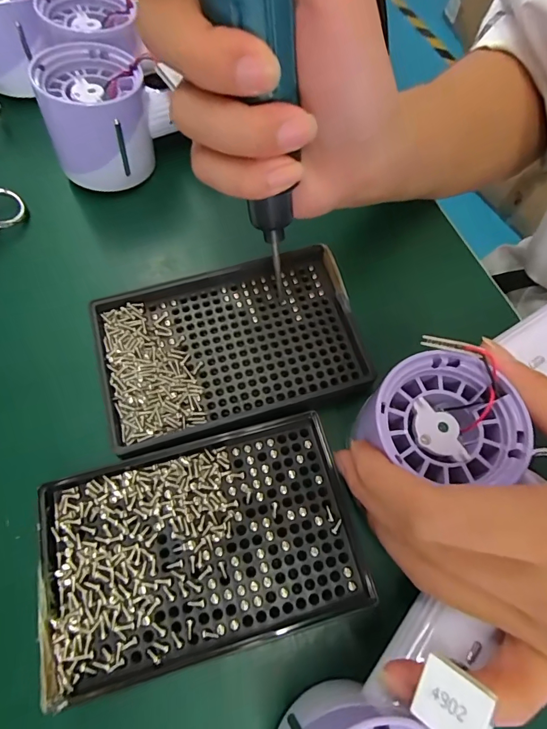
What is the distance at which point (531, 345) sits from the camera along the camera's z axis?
0.20 metres

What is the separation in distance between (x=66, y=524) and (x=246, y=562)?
0.09 m

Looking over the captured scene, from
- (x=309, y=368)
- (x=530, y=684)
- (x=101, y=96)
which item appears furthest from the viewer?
(x=101, y=96)

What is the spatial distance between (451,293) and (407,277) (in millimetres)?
30

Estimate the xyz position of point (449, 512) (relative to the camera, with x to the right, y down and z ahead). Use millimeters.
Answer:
(59, 50, 136)

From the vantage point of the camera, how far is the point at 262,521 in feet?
0.63

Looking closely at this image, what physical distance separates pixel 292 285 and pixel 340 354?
0.171ft

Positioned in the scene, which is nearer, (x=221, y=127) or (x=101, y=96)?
(x=221, y=127)

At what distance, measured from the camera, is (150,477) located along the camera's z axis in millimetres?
197

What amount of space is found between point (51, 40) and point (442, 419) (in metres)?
0.36

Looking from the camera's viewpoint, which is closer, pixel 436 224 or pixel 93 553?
pixel 93 553

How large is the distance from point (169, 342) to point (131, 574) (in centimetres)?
11.6

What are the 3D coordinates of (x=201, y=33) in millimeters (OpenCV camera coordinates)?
(-23, -107, 131)

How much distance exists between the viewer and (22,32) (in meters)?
0.28

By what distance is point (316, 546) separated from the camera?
0.19 meters

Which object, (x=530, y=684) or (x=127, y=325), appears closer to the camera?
(x=530, y=684)

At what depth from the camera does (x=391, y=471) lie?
0.15 meters

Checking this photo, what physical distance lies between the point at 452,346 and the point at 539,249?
0.18 m

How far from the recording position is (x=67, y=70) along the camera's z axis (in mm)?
254

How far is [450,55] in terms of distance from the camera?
1.58 metres

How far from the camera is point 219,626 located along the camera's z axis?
17.6 cm

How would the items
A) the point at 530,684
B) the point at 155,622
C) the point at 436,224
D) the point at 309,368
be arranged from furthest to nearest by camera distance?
the point at 436,224
the point at 309,368
the point at 155,622
the point at 530,684

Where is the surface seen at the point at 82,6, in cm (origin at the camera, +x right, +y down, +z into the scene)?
(-13.2, -24.6, 27.9)
